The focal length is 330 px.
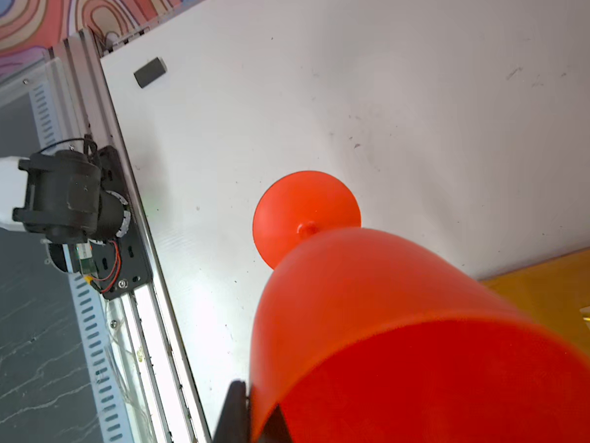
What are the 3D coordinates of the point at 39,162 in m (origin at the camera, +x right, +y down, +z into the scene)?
(-0.250, -0.055, 0.287)

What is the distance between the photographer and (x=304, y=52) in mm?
459

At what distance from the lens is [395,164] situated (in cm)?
42.7

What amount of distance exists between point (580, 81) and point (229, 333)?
1.635 ft

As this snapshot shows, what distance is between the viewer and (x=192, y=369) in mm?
398

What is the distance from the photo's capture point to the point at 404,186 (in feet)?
1.39

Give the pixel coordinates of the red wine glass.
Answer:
[405, 349]

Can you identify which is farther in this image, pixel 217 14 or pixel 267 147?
pixel 217 14

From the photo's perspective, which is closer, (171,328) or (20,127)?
(171,328)

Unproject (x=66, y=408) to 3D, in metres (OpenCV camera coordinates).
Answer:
(-0.294, 0.226, 0.391)

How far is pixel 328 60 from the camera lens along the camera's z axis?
0.46m

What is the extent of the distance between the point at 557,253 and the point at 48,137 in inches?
26.93

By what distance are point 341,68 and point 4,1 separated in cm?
48.3

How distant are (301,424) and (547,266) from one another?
369mm

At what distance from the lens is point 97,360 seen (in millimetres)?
401

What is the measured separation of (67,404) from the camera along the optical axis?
0.39 metres

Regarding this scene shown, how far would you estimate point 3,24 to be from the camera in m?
0.42

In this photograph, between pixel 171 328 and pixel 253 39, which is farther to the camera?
pixel 253 39
